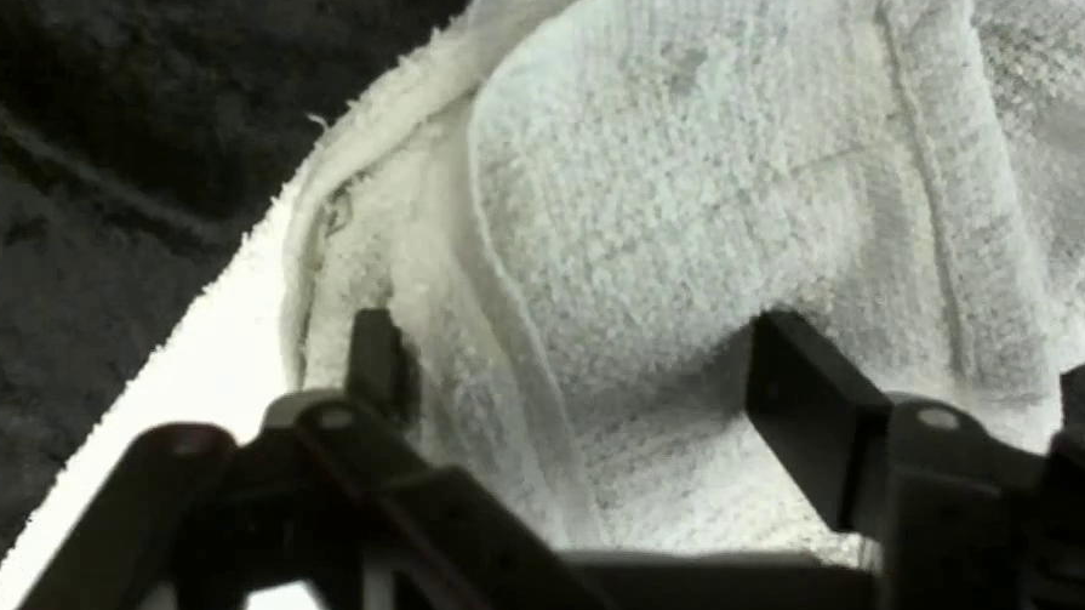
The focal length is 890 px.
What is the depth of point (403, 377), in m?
0.159
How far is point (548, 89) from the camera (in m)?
0.149
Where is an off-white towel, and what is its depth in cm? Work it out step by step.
Position in the image: (827, 124)
Edges: (453, 26), (1059, 414)
Apparent span = √((1059 − 453)² + (414 − 26)²) = 720 px
True span ≈ 12.8 cm
Depth = focal length × true span / apparent span = 890 × 12.8 / 720 = 15.8 cm
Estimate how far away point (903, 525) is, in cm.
9.2
